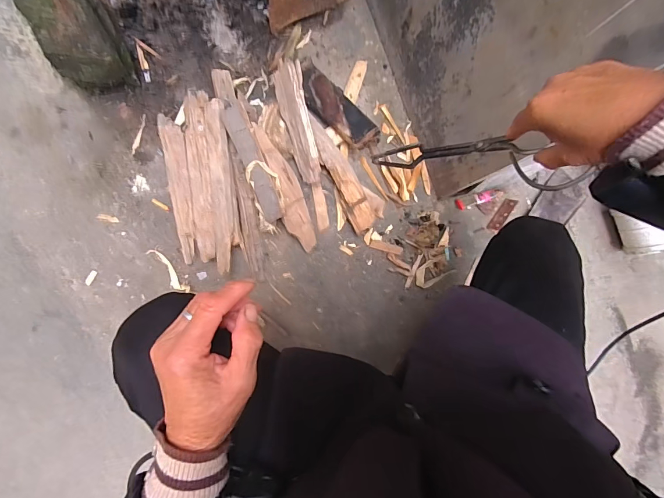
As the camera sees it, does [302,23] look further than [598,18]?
Yes

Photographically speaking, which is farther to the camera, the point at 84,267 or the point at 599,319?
the point at 599,319

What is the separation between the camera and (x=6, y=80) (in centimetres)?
61.3

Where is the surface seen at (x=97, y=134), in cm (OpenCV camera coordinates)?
(-41.2, -20.2, 63.5)

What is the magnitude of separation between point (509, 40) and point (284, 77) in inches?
13.24

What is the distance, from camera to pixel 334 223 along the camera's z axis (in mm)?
660

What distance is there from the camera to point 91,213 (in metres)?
0.62

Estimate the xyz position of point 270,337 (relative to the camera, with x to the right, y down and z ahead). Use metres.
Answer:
(-0.108, 0.156, 0.639)

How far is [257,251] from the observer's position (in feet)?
2.06

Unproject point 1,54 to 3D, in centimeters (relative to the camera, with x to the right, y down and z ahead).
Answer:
(-56.2, -33.0, 61.4)

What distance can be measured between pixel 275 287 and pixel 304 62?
412 millimetres

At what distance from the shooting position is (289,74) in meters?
0.58

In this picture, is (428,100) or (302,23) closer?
(428,100)

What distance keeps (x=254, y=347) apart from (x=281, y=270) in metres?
0.40

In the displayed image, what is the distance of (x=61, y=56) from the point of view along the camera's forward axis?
1.786ft

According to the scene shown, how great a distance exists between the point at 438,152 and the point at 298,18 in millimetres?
414

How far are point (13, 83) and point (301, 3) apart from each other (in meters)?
0.51

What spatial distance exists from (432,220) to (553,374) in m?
0.34

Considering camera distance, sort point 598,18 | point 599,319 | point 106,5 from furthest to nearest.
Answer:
point 599,319 > point 106,5 > point 598,18

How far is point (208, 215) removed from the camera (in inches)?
23.33

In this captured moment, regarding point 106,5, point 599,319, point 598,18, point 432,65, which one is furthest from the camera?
point 599,319

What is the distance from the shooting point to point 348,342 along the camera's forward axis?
2.163 feet

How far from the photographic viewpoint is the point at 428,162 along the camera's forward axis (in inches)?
26.13
